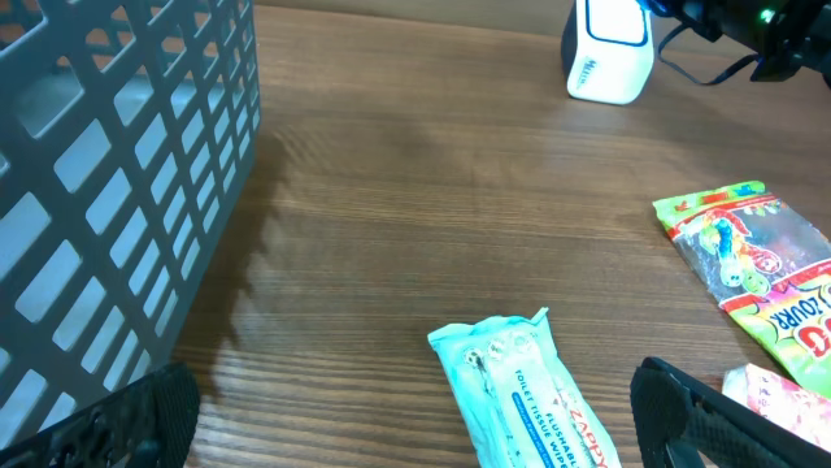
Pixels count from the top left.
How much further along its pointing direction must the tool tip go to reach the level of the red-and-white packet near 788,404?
4.5 in.
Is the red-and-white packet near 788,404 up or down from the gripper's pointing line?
Down.
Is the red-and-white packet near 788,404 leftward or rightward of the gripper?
Right.
